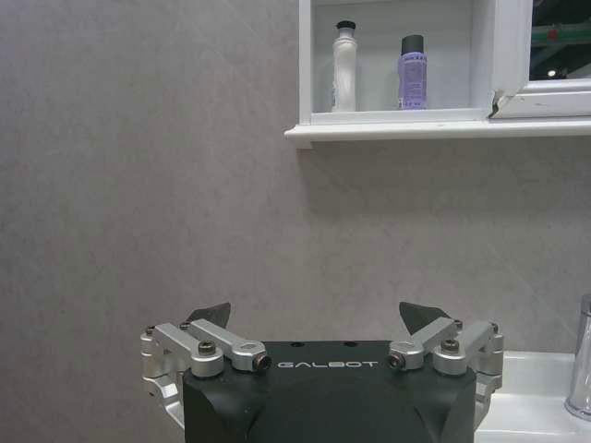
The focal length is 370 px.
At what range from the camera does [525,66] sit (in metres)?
0.495

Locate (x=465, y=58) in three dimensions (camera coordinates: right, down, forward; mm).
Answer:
(286, -285, 612)

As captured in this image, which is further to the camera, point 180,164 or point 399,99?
point 180,164

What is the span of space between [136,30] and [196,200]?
33.7 centimetres

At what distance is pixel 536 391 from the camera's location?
61.3cm

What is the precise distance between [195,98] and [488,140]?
0.524m

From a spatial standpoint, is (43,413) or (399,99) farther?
(43,413)

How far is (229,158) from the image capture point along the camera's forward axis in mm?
674

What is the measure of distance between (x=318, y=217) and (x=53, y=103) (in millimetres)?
567

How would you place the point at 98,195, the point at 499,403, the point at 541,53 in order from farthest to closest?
the point at 98,195 > the point at 499,403 > the point at 541,53

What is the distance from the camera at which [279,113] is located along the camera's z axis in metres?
0.655

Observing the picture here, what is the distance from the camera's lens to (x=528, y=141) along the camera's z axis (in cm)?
60.6

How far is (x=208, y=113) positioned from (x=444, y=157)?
43.1cm

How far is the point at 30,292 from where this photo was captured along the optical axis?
29.58 inches

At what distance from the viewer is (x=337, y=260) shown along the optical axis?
666 millimetres

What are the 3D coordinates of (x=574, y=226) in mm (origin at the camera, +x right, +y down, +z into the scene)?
(469, 1, 610)

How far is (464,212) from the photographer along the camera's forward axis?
2.066 feet

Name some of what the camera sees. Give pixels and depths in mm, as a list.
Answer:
- grey wall (139,185): 701 mm
